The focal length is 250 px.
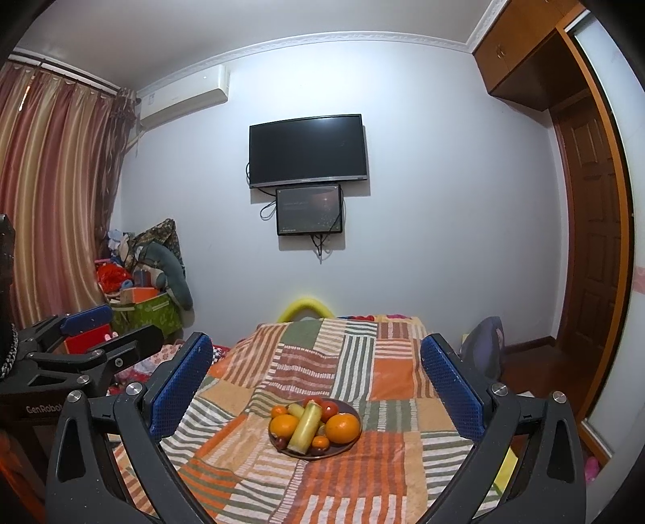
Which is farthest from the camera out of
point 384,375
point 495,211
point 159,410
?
point 495,211

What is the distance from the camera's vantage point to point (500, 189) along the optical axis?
1311 mm

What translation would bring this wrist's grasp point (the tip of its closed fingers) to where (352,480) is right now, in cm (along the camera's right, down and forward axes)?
(5.8, 30.5, 15.8)

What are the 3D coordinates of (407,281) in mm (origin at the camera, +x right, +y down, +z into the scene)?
(578, 87, 1487)

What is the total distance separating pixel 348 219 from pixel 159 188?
1470 millimetres

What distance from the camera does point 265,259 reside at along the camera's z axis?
5.195ft

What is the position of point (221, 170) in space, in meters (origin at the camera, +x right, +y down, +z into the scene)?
(-0.644, -0.662, 1.538)

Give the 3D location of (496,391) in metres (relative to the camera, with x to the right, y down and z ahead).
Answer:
(0.070, 0.048, 0.069)

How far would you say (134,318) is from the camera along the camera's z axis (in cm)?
126.2

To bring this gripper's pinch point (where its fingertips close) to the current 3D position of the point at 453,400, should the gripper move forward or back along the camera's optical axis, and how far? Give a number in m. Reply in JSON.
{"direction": "back", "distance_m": 0.044}

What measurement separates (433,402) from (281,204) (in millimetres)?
1276

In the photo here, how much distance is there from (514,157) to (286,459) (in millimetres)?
2100

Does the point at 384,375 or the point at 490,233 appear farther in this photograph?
the point at 490,233

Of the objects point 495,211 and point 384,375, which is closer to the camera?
point 384,375

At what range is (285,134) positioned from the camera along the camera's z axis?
1.390 metres

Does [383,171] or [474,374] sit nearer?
[474,374]

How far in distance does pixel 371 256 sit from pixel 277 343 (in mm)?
924

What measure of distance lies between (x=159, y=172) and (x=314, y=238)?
1.364 m

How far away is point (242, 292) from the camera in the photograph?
1634 millimetres

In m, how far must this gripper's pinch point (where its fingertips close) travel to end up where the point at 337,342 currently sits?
0.686

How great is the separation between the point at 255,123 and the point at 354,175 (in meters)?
0.784

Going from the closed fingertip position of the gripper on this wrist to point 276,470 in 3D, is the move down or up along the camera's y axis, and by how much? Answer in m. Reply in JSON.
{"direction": "down", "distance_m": 0.316}

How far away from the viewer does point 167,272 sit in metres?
1.521

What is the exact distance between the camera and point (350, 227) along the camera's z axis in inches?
58.58

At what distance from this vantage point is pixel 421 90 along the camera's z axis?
4.207ft

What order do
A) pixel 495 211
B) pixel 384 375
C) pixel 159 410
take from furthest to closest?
pixel 495 211, pixel 384 375, pixel 159 410

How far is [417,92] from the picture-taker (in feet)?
4.230
